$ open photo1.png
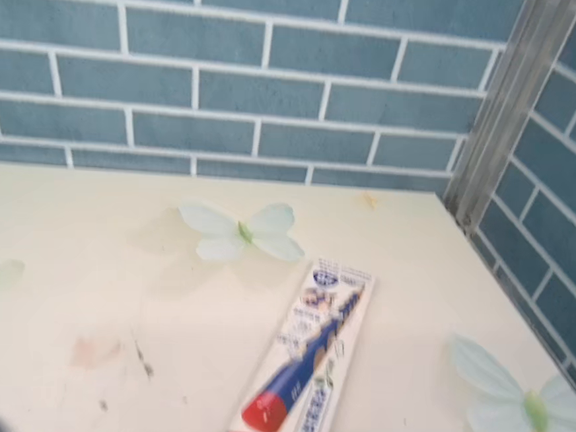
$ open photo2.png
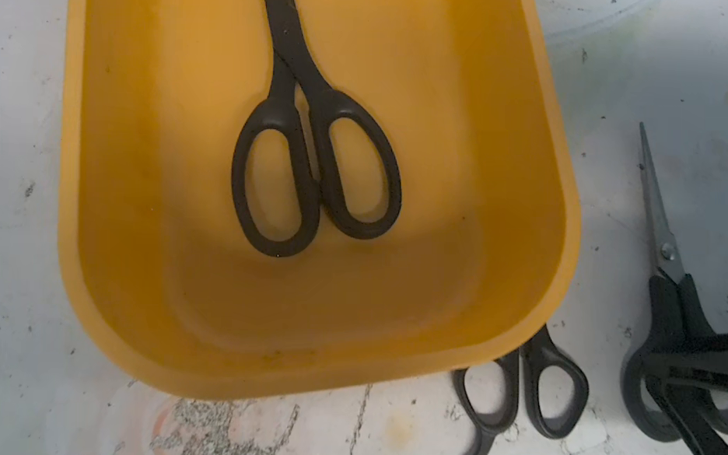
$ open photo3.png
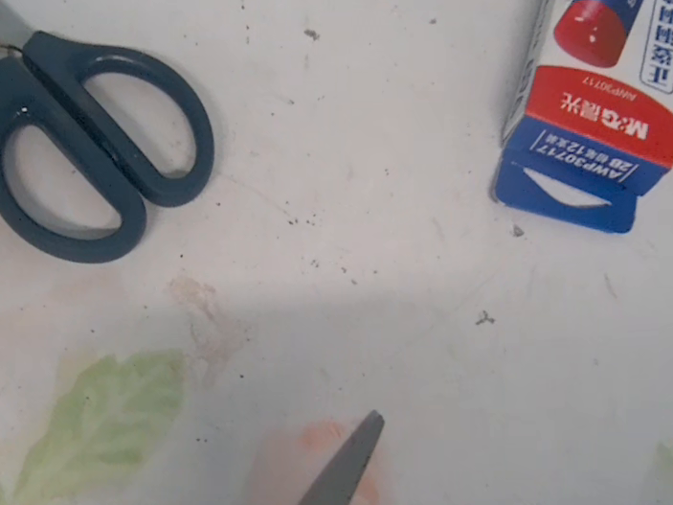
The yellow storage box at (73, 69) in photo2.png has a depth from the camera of 6.5 inches.
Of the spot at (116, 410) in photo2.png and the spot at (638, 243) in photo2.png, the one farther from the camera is the spot at (638, 243) in photo2.png.
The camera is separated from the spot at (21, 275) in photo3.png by 6.8 inches.
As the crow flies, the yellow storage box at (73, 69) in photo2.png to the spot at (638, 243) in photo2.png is 9.5 inches.
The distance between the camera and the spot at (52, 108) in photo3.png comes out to 7.3 inches.
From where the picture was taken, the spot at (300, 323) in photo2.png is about 8.6 inches away.
